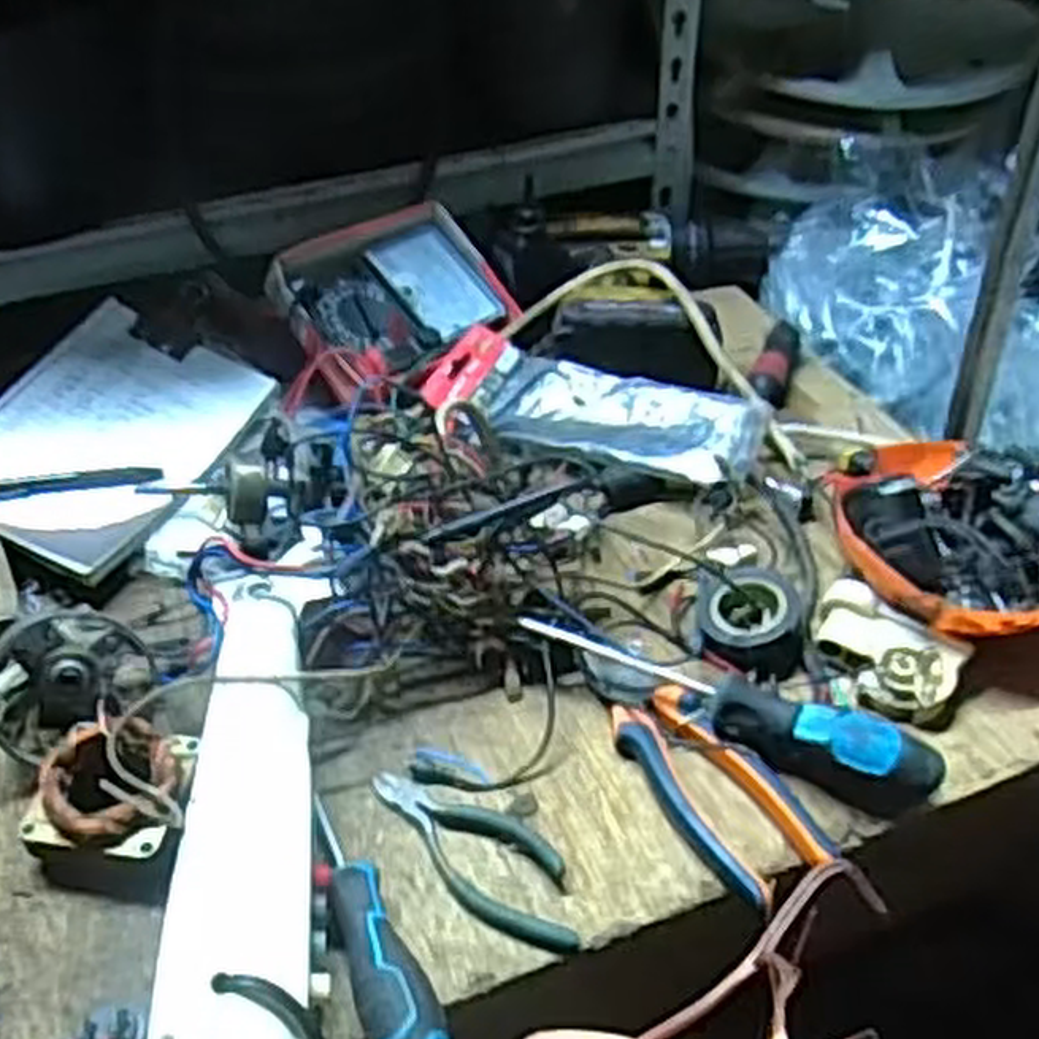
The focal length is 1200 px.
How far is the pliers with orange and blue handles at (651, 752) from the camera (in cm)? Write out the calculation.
Edge pixels: (583, 670), (774, 888)
True size parallel to the image plane ≈ 15.1 cm
Size in pixels = √((774 - 583)² + (888 - 670)²) = 290 px
Distance from the camera = focal length · true size / size in pixels = 1200 · 15.1 / 290 = 62.5 cm
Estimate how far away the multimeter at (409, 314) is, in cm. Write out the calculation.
Edge pixels: (306, 368), (493, 268)
True size parallel to the image plane ≈ 15.9 cm
Size in pixels = √((493 - 306)² + (368 - 268)²) = 212 px
Distance from the camera = focal length · true size / size in pixels = 1200 · 15.9 / 212 = 90.0 cm
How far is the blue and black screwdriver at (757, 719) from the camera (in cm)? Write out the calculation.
Edge pixels: (522, 618), (932, 798)
True size parallel to the image plane ≈ 23.6 cm
Size in pixels = √((932 - 522)² + (798 - 618)²) = 448 px
Distance from the camera = focal length · true size / size in pixels = 1200 · 23.6 / 448 = 63.2 cm
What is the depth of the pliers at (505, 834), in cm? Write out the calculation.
Edge pixels: (400, 774), (578, 952)
True size parallel to the image plane ≈ 12.6 cm
Size in pixels = √((578 - 400)² + (952 - 774)²) = 252 px
Distance from the camera = focal length · true size / size in pixels = 1200 · 12.6 / 252 = 60.0 cm
